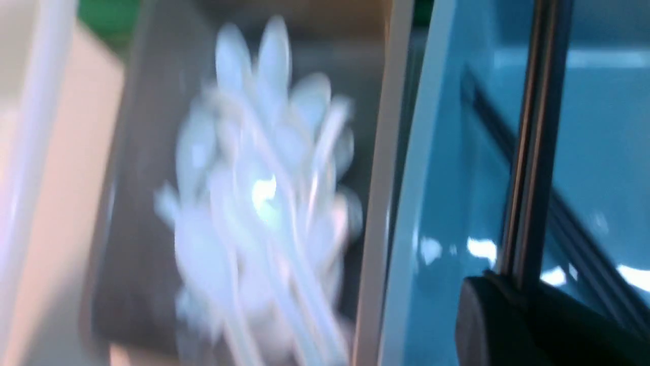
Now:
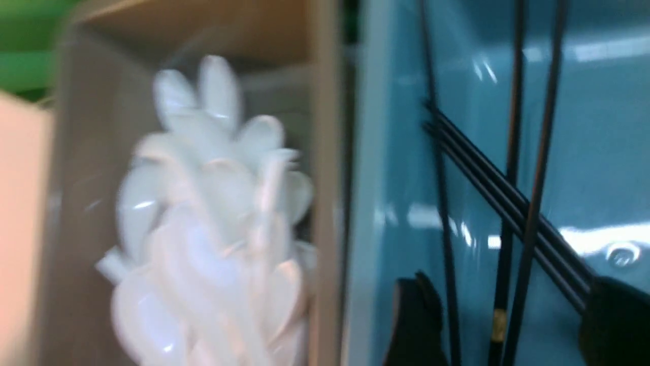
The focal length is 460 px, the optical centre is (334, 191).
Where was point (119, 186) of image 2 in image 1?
[178, 134]
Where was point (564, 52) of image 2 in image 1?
[565, 61]
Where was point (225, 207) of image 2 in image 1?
[287, 154]
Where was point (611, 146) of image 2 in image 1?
[596, 132]
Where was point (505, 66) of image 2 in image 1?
[518, 67]
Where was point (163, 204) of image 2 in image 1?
[225, 151]
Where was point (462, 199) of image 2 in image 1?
[480, 165]
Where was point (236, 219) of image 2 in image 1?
[297, 164]
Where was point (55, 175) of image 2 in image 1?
[132, 115]
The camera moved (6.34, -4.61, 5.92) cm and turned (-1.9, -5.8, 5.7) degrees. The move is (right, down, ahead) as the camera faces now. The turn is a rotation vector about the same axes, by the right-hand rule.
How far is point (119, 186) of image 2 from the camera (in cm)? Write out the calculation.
Match in image 1: (178, 134)
Lens distortion: small
With the camera's turn undone = (178, 134) rotated by (1.9, 5.8, -5.7) degrees = (222, 133)
Disparity in x = 222 - 119 = 103 px
Pixels from centre = 222 - 334 = -112 px
Depth = (focal length * move right - pixels from centre * move ahead) / disparity = (460 * 6.34 - (-112) * 5.92) / 103 = (2916.4 - (-663.04)) / 103 = 3579.44 / 103 = 34.8 cm
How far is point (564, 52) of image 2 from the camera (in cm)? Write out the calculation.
Match in image 1: (565, 61)
Lens distortion: small
With the camera's turn undone = (565, 61) rotated by (1.9, 5.8, -5.7) degrees = (613, 10)
Disparity in x = 613 - 564 = 49 px
Pixels from centre = 613 - 334 = 279 px
Depth = (focal length * move right - pixels from centre * move ahead) / disparity = (460 * 6.34 - 279 * 5.92) / 49 = (2916.4 - 1651.68) / 49 = 1264.72 / 49 = 25.8 cm
